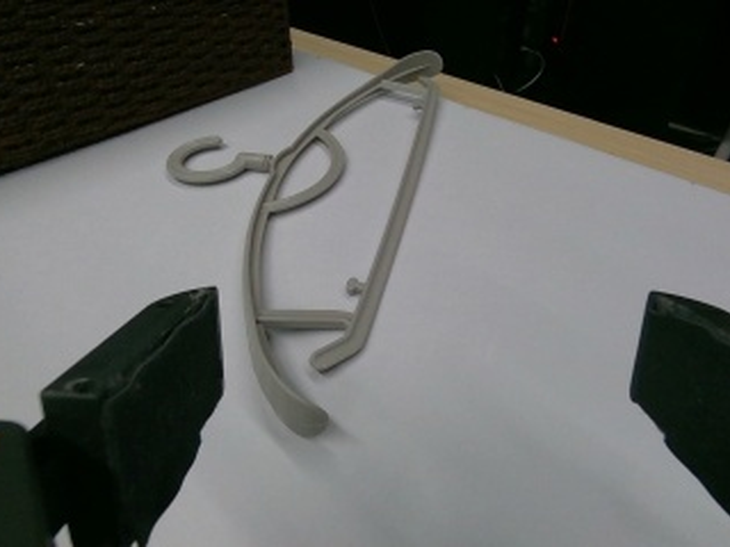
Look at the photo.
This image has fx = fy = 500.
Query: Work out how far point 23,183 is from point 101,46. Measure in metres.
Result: 0.120 m
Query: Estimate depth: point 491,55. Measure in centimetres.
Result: 144.1 cm
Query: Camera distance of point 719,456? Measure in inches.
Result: 2.9 in
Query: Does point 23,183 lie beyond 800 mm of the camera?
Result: no
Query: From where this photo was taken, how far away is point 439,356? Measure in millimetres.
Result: 247 mm
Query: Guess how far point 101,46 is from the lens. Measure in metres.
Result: 0.384 m
